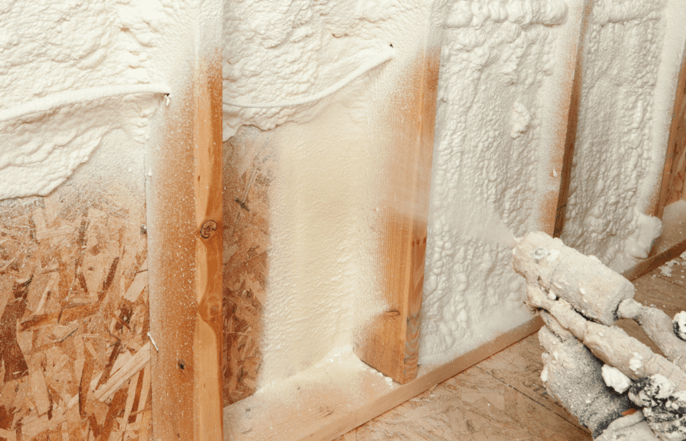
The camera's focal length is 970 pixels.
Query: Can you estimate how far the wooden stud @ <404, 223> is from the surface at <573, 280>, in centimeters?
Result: 36.9 cm
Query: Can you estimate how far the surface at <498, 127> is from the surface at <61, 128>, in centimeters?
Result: 85.2 cm
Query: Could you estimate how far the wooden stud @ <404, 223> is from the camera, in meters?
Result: 1.728 m
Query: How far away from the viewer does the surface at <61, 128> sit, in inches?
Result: 54.5 in
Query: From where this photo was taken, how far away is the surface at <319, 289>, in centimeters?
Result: 180.3 cm
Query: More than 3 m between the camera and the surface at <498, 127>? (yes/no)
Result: no
